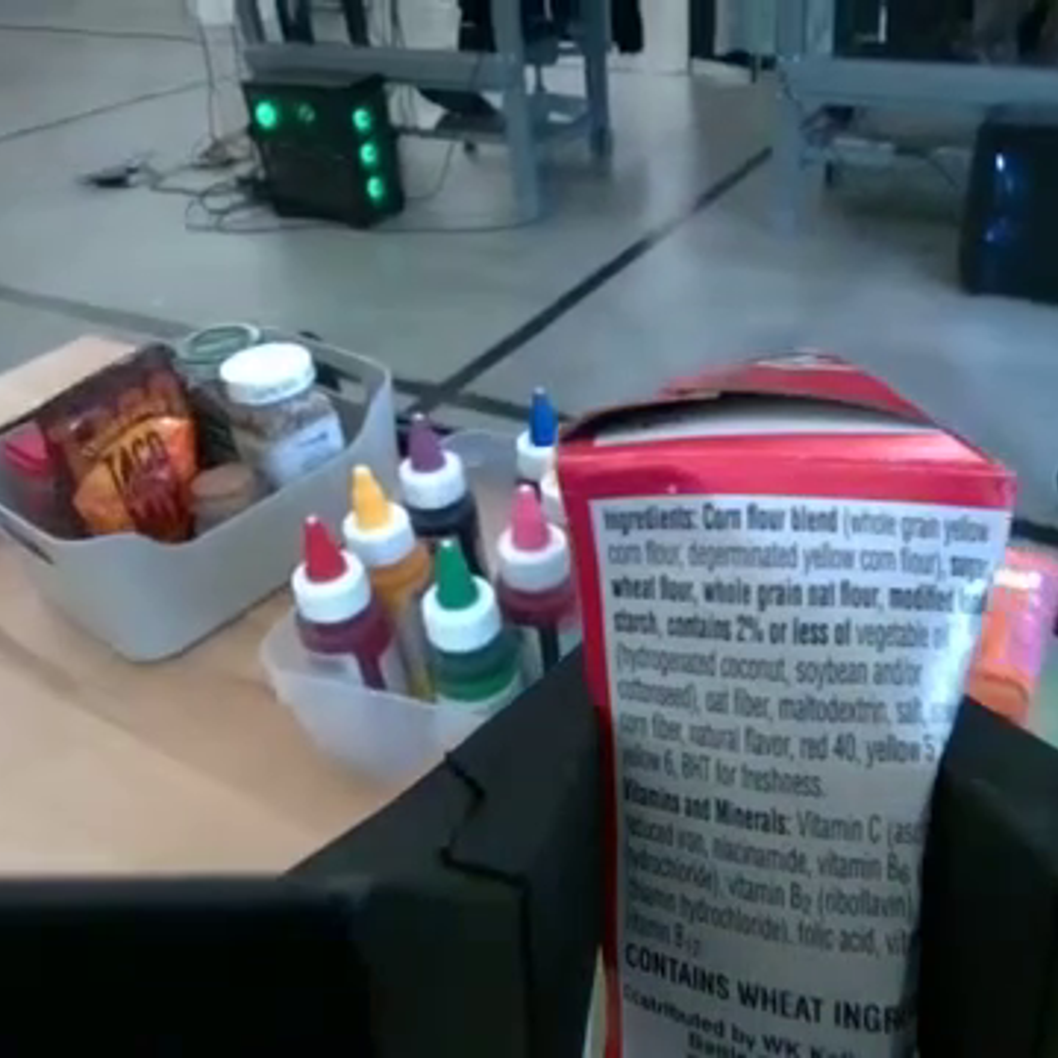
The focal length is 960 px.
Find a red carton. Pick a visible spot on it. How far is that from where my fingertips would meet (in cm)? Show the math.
Where the fingertips would meet: at (740, 686), depth ≈ 10.9 cm
Red carton: at (774, 739), depth ≈ 8.0 cm
Forward = object depth - fingertip depth = 8.0 - 10.9 = -2.9 cm
Right of the fingertips ≈ 0.0 cm
Down from the fingertips ≈ 0.0 cm
Distance = √(forward² + right² + down²) = √((-2.9)² + 0.0² + 0.0²) = 2.9 cm
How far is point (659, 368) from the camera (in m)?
2.450
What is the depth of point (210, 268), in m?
3.137
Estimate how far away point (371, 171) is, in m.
3.327
